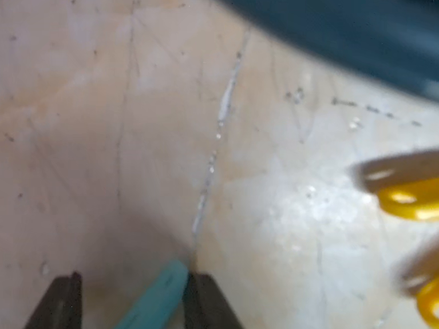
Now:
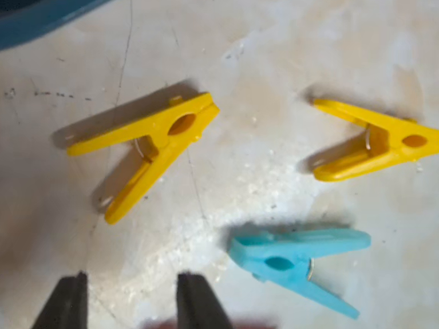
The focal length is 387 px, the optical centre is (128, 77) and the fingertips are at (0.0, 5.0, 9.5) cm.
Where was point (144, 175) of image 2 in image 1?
out of view
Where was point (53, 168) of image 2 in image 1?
[340, 215]
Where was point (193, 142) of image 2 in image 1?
out of view
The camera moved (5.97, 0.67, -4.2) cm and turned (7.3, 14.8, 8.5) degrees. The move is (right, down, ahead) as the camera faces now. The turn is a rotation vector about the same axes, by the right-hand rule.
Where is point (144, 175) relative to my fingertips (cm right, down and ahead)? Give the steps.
In image 1: out of view, so can't triangulate
Depth by eye ~ 13.8 cm
Right of the camera ~ 0.6 cm
Down from the camera ~ 3.3 cm
Offset = (right, down, depth) - fingertips = (0.6, 3.3, 13.8) - (0.0, 5.0, 9.5) = (0.6, -1.7, 4.3) cm
Between the fingers? no
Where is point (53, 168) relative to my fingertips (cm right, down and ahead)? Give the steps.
In image 1: (340, 215)
Lens distortion: small
Corrected for the turn = (340, 215) rotated by (-7.3, -14.8, -8.5) degrees = (250, 231)
Parallax in x = 250 - 53 = 197 px
Pixels from centre = 250 - 128 = 122 px
Depth = (focal length * move right - pixels from centre * move ahead) / parallax = (387 * 5.97 - 122 * (-4.2)) / 197 = (2310.39 - (-512.4)) / 197 = 2822.79 / 197 = 14.3 cm
Right of the camera ~ -2.8 cm
Down from the camera ~ 3.2 cm
Offset = (right, down, depth) - fingertips = (-2.8, 3.2, 14.3) - (0.0, 5.0, 9.5) = (-2.8, -1.8, 4.8) cm
Between the fingers? no
